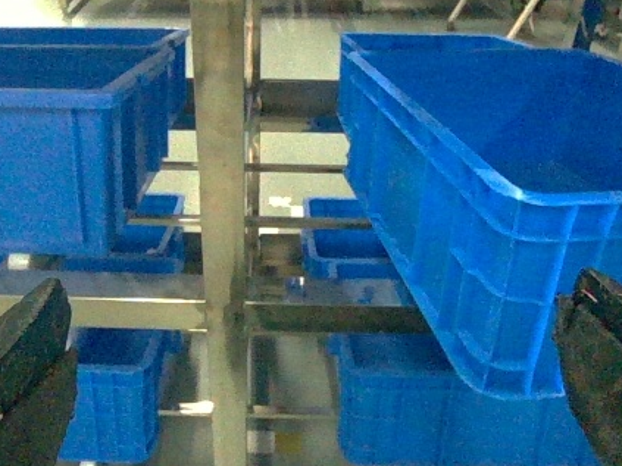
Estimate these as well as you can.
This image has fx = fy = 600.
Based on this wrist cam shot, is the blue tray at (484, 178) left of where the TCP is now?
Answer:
No.
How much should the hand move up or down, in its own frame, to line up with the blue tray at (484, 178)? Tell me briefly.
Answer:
Shift 125 millimetres down.
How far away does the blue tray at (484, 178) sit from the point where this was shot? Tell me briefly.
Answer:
The depth of the blue tray at (484, 178) is 370 millimetres.
